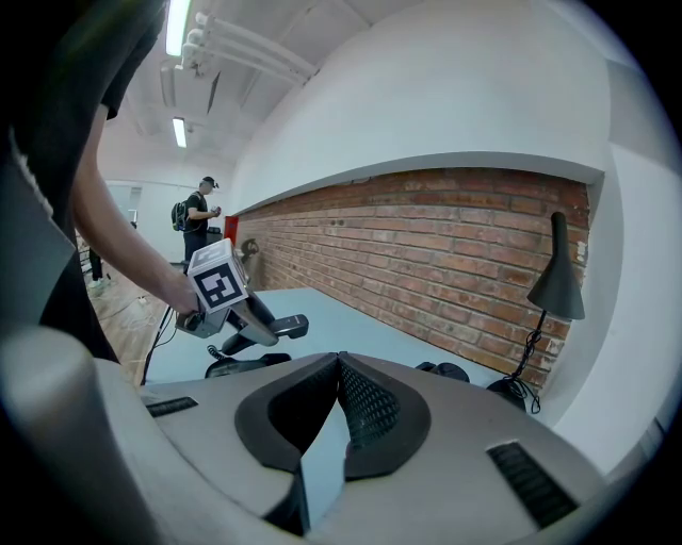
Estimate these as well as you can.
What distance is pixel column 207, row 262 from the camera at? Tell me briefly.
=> Pixel column 207, row 262 appears at a camera distance of 173 mm.
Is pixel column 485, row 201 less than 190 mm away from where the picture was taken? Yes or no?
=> No
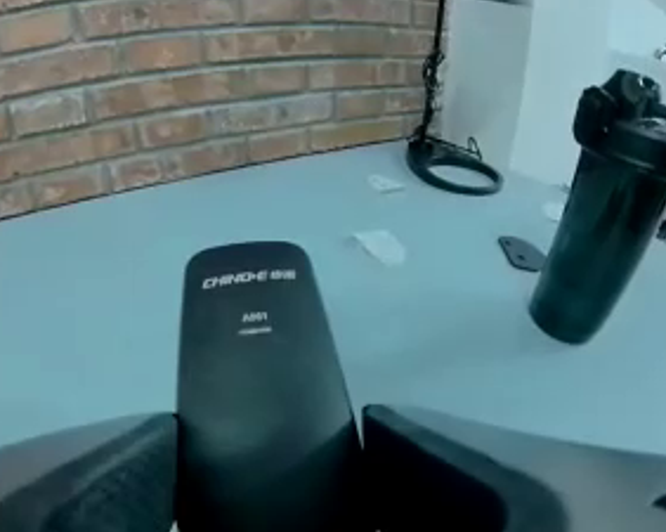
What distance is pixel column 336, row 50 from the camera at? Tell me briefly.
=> Pixel column 336, row 50 appears at a camera distance of 576 mm.
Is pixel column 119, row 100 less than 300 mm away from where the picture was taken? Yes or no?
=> No
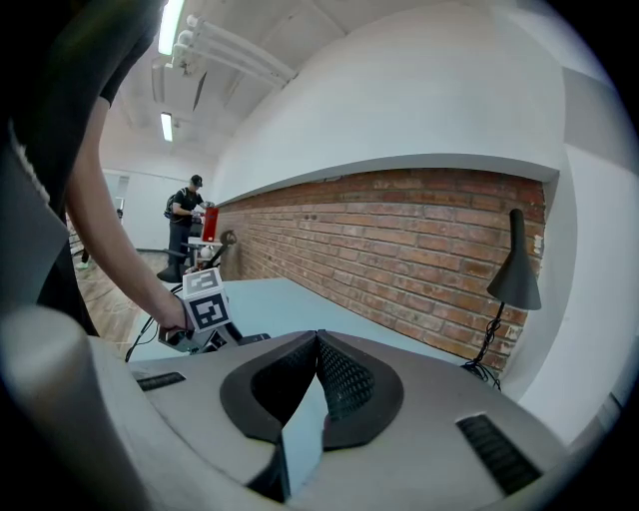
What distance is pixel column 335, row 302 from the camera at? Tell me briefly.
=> Pixel column 335, row 302 appears at a camera distance of 773 mm.
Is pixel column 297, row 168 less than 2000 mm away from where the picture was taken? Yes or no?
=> Yes
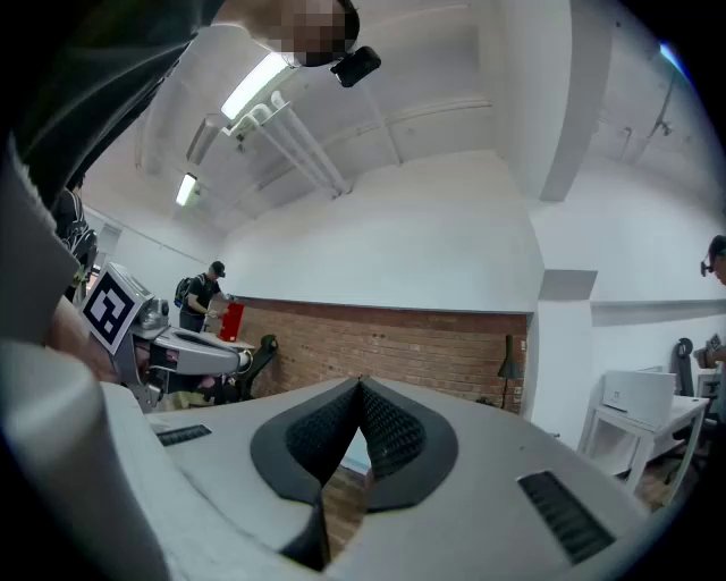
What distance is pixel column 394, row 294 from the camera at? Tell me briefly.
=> Pixel column 394, row 294 appears at a camera distance of 1275 mm.
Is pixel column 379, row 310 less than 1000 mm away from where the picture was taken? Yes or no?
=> No
